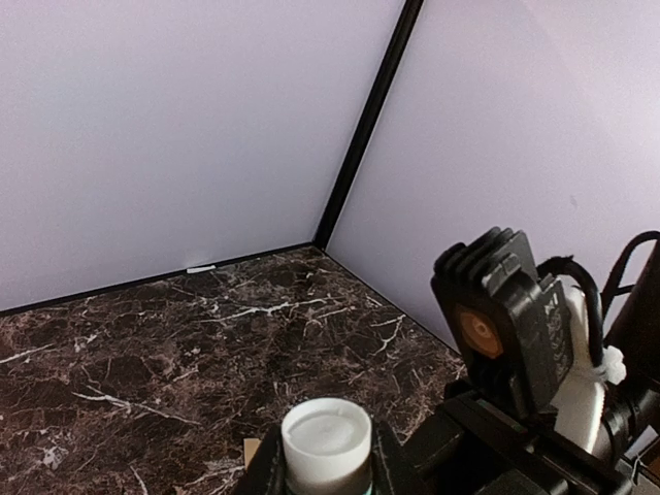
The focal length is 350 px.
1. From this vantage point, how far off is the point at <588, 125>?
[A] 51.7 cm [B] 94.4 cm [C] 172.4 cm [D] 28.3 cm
A
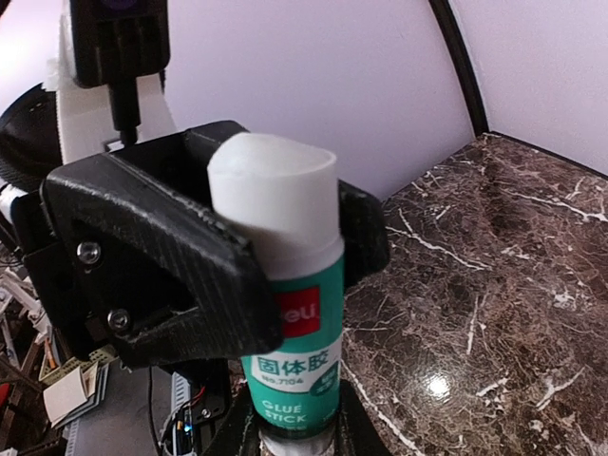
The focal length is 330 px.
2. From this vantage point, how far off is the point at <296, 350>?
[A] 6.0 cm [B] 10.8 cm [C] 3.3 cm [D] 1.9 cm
A
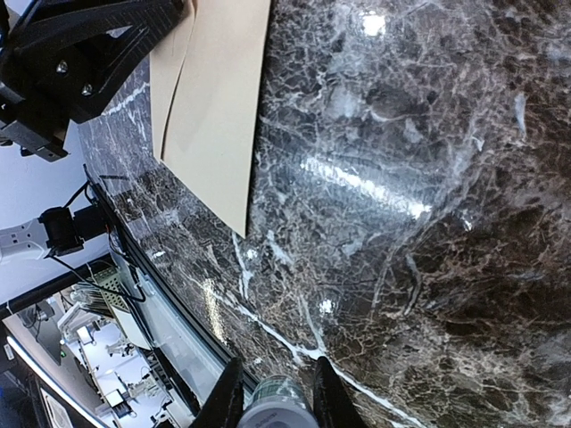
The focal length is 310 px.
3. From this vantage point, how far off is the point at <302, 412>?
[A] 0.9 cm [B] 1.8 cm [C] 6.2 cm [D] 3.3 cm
C
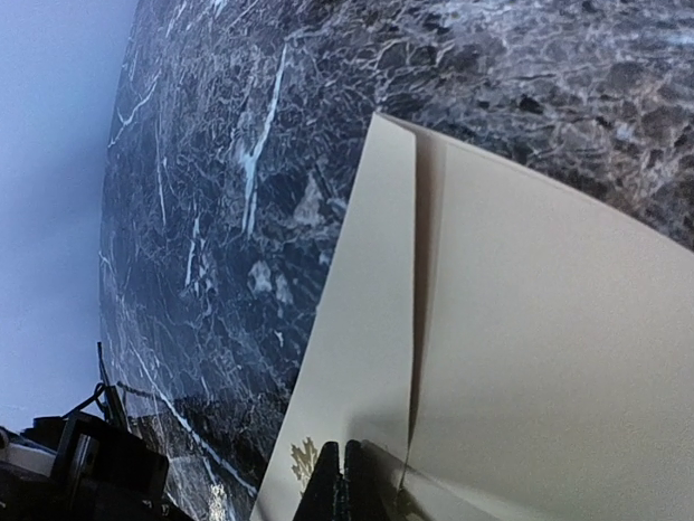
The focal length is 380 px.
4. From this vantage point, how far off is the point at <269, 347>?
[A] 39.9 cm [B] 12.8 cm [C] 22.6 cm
B
